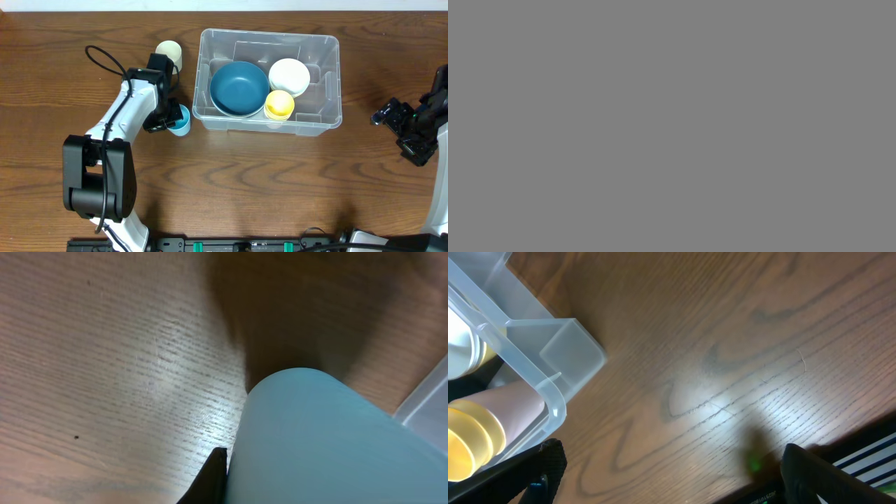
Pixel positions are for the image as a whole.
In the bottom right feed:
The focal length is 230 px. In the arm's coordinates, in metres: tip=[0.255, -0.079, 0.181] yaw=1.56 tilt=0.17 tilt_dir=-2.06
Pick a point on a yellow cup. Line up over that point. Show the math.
Yellow cup: at (468, 441)
Going straight down, the gripper lands at: (694, 351)
Gap right in the picture: about -0.199 m
Gap up in the picture: about -0.063 m
Picture right, in the arm's axes = (cos(yaw), sin(yaw)) = (cos(1.56), sin(1.56)) = (0.011, 1.000)
Picture up, in the arm's axes = (-sin(yaw), cos(yaw)) = (-1.000, 0.011)
Move = gap right * picture right + gap up * picture up = -0.199 * (0.011, 1.000) + (-0.063) * (-1.000, 0.011) = (0.061, -0.200) m
New position = tip + move = (0.255, -0.079) + (0.061, -0.200) = (0.316, -0.279) m
Distance to move = sqrt(0.061^2 + (-0.200)^2) = 0.209 m
Lined up before moving (within 0.02 m)? 0.209 >= 0.02, so no
